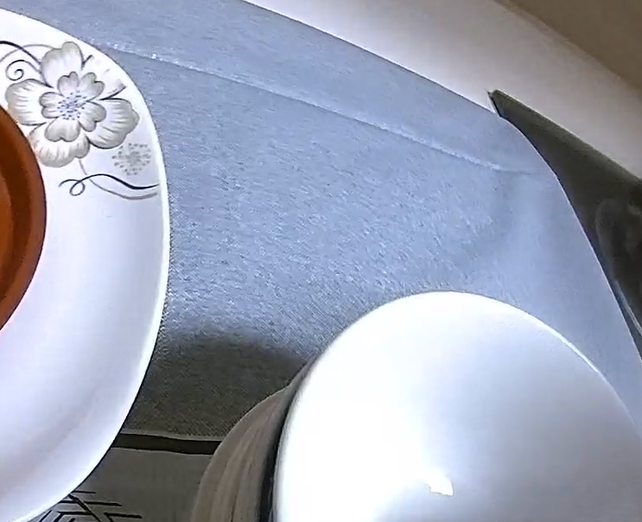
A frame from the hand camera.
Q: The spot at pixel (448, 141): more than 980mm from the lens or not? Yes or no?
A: No.
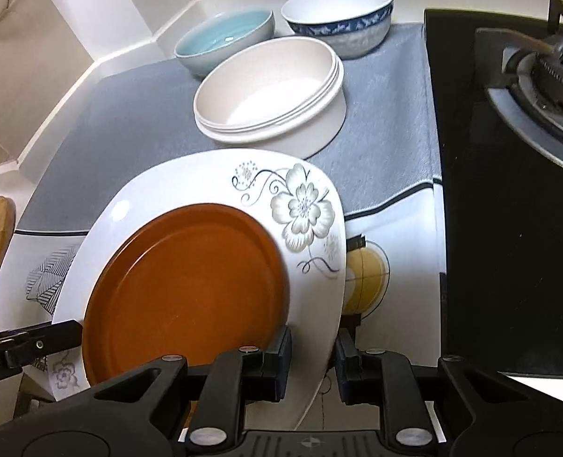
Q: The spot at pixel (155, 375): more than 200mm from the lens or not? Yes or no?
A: No.
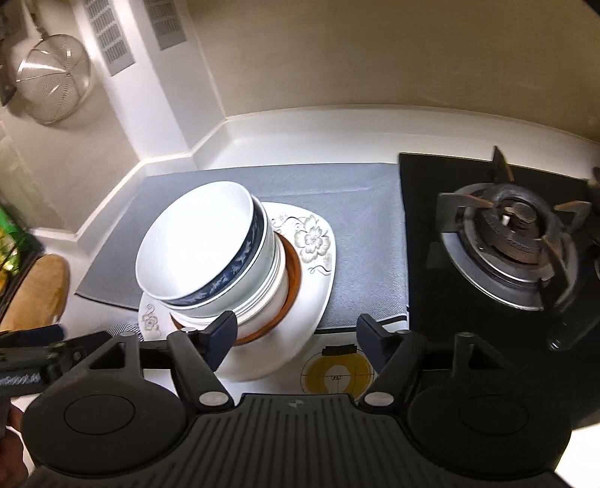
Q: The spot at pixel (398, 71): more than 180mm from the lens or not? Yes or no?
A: Yes.
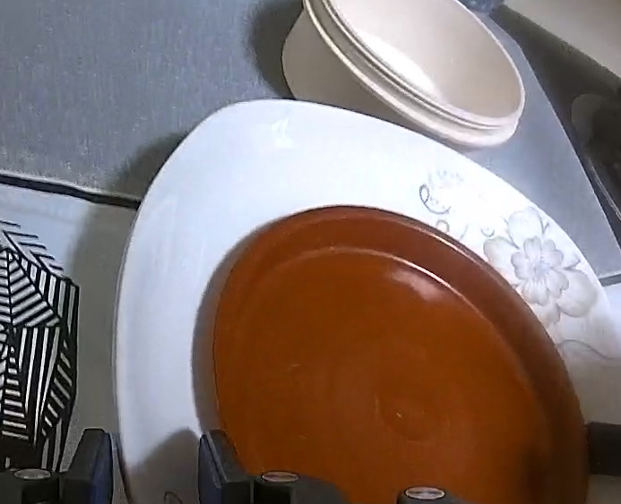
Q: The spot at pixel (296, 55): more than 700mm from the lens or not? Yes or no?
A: No.
